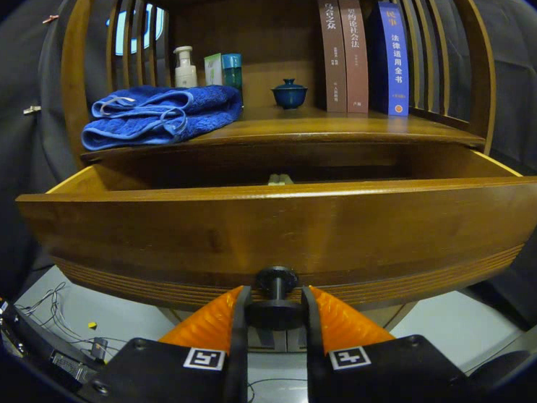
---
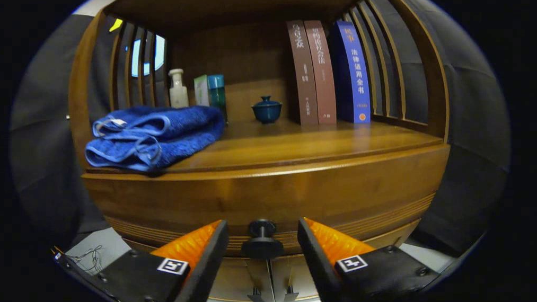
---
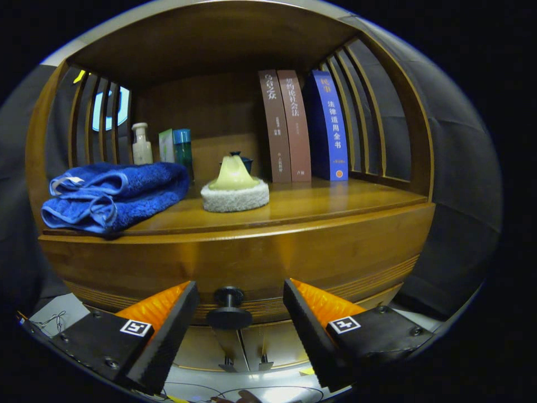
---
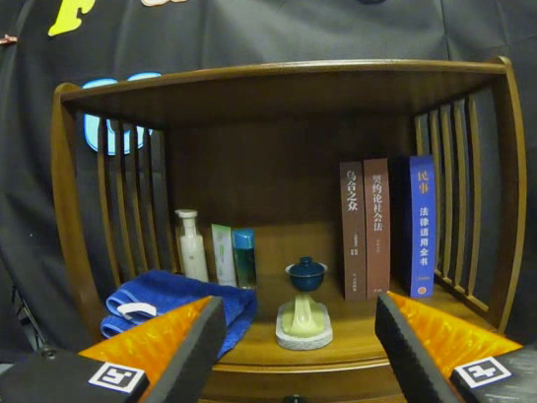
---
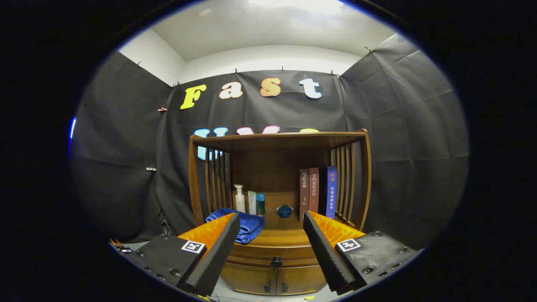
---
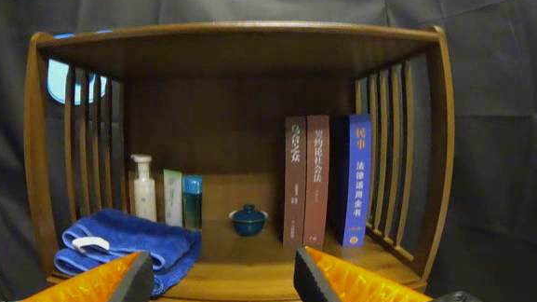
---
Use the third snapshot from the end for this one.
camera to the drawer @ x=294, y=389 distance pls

332 millimetres.

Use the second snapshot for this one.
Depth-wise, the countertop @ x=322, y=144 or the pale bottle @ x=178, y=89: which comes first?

The countertop.

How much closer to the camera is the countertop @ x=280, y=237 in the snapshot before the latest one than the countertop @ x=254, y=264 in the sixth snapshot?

70 millimetres.

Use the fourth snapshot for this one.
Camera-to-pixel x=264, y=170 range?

657 millimetres.

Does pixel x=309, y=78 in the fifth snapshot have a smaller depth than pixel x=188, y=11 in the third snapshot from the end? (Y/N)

N.

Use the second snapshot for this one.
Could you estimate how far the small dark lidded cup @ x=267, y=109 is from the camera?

358 millimetres.

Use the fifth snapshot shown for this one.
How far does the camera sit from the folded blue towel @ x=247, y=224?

395 millimetres.

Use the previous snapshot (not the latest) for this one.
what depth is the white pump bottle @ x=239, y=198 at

590 millimetres.

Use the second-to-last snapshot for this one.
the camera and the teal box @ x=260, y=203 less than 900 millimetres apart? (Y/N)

Y.

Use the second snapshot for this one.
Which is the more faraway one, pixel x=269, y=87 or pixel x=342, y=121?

Pixel x=269, y=87.

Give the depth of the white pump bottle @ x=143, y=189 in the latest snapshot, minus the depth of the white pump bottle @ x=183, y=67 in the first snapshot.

176 millimetres.

